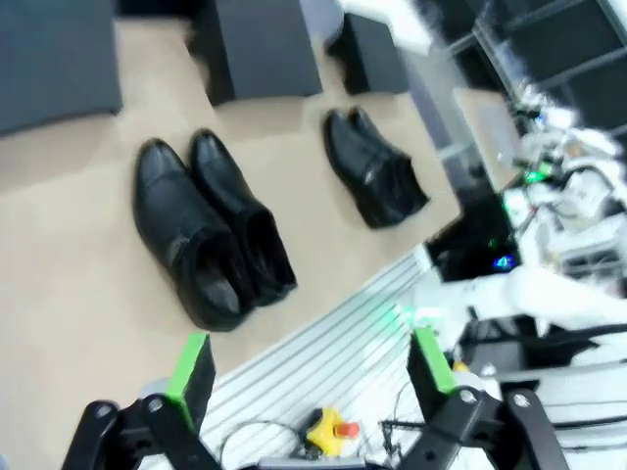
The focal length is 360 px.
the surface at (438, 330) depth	93.7 cm.
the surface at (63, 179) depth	36.7 cm.
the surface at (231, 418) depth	57.6 cm.
